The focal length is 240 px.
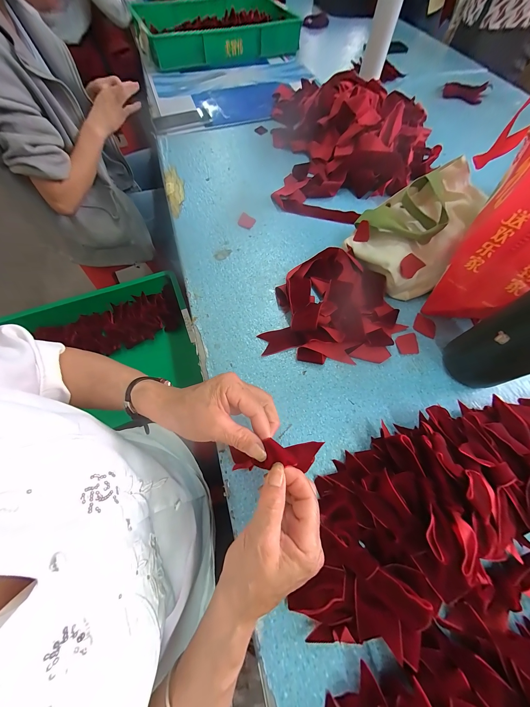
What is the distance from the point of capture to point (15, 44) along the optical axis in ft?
1.350

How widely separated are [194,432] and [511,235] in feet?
1.401

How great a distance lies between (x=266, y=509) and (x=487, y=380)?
35.2cm

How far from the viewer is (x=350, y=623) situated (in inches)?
9.18

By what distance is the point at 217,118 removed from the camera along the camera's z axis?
682 millimetres

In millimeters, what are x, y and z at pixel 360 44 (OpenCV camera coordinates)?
(386, -1246, 949)

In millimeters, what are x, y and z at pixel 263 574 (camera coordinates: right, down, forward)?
(-1, 162, 173)

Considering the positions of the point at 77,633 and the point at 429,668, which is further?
the point at 429,668

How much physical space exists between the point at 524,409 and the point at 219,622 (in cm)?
38.3

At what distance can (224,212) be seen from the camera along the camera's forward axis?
0.521 meters

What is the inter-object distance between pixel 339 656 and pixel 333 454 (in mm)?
184

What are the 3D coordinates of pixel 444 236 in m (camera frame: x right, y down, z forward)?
(0.288, -0.188, 0.379)

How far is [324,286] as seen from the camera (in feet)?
1.335

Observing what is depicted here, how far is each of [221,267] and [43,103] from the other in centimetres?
51.5

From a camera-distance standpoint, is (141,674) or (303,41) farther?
(303,41)

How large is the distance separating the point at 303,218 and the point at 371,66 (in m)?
0.616

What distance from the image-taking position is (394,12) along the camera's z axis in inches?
23.60

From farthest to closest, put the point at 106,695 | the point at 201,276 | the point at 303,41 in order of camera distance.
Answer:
the point at 303,41
the point at 201,276
the point at 106,695

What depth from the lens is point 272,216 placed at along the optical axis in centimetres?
50.8

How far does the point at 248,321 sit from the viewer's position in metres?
0.392

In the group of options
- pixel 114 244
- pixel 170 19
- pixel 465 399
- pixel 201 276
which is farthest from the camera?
pixel 170 19

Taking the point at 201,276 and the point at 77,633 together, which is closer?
the point at 77,633

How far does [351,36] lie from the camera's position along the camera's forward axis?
946 millimetres
